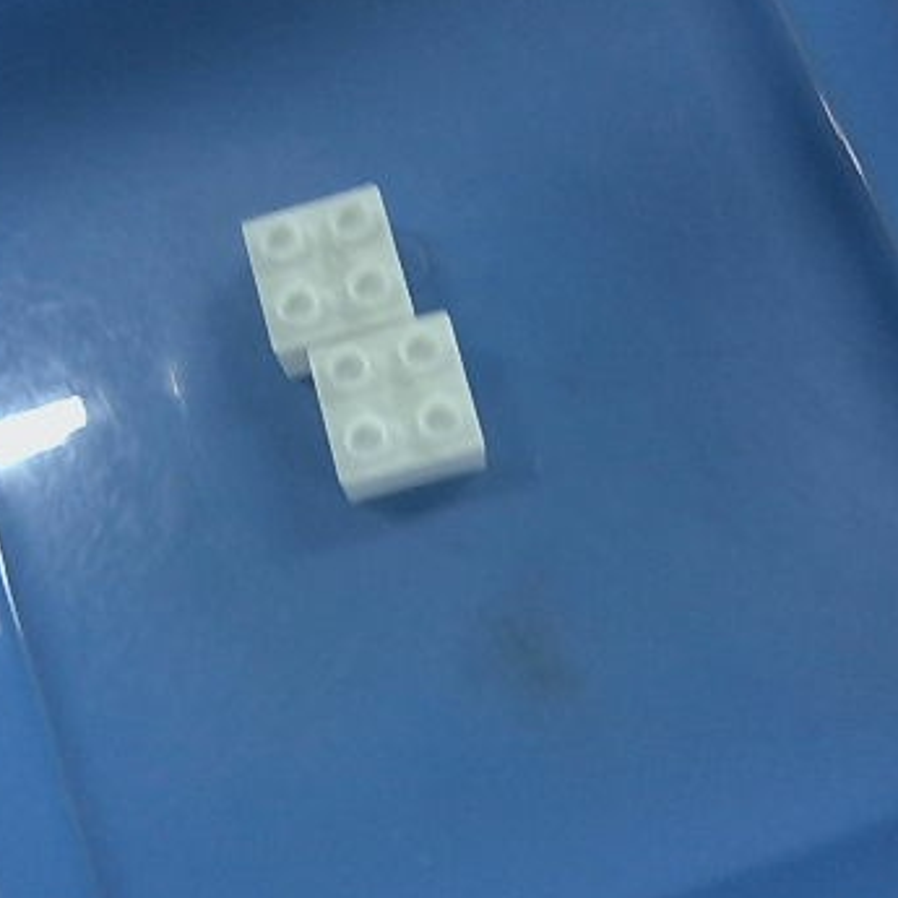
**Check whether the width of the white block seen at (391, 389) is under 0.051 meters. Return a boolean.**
True

